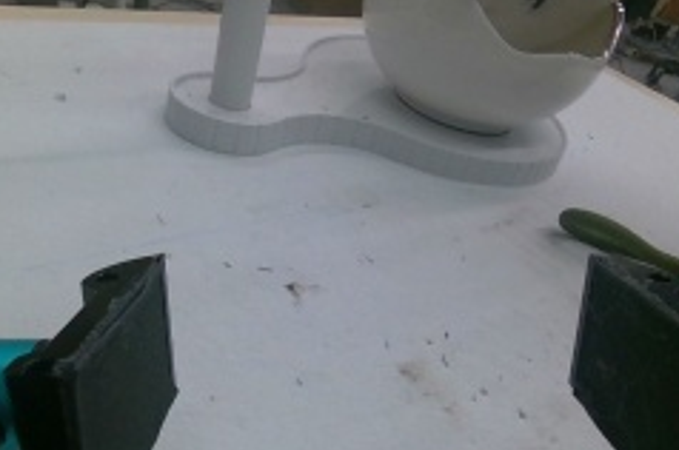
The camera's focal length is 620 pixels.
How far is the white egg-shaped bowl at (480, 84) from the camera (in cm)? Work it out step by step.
Physical size: about 12.3 cm
Edge pixels: (363, 17), (591, 82)
Apparent size = sqrt((591 - 363)^2 + (82 - 17)^2) = 237 px
Depth = focal length * physical size / apparent size = 620 * 12.3 / 237 = 32.2 cm
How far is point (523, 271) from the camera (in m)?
0.275
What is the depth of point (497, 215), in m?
0.309
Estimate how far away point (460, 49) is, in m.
0.298
